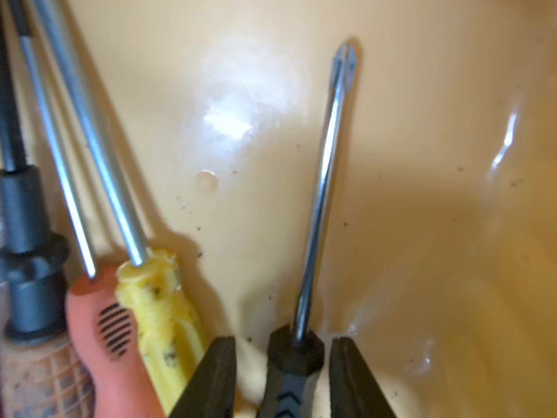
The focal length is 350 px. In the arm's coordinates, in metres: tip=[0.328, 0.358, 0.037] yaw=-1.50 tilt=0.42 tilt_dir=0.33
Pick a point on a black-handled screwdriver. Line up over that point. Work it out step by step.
Black-handled screwdriver: pixel (287, 399)
Going straight down, the gripper lands at: (274, 345)
Error right in the picture: about 0.003 m
Error up in the picture: about -0.011 m
Picture right, in the arm's axes = (cos(yaw), sin(yaw)) = (cos(-1.50), sin(-1.50)) = (0.071, -0.997)
Picture up, in the arm's axes = (-sin(yaw), cos(yaw)) = (0.997, 0.071)
Move = error right * picture right + error up * picture up = 0.003 * (0.071, -0.997) + (-0.011) * (0.997, 0.071) = (-0.011, -0.004) m
Goal = tip + move = (0.328, 0.358) + (-0.011, -0.004) = (0.317, 0.354) m
Length of the move = sqrt((-0.011)^2 + (-0.004)^2) = 0.012 m
Lined up before the move (within 0.02 m)? 0.012 < 0.02, so yes
